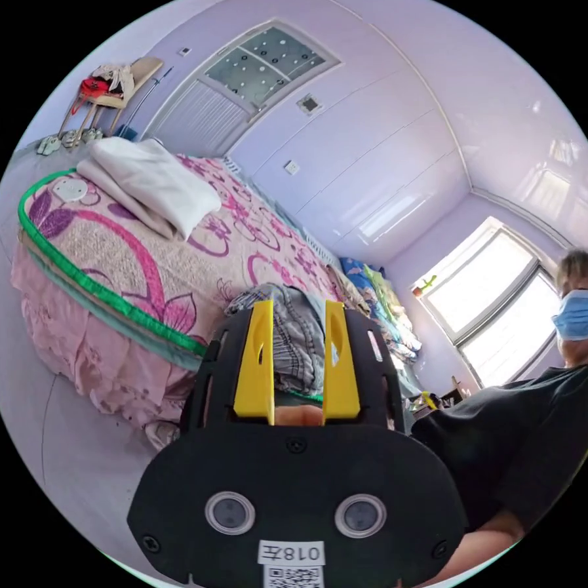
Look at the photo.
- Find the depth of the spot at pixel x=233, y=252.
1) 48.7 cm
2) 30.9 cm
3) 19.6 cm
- 1
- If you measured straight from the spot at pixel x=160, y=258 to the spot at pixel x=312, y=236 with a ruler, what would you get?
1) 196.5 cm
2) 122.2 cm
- 1
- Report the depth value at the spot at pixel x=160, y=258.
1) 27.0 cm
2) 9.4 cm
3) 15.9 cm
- 1
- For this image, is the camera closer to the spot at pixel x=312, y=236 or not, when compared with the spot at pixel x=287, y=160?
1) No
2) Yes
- 1
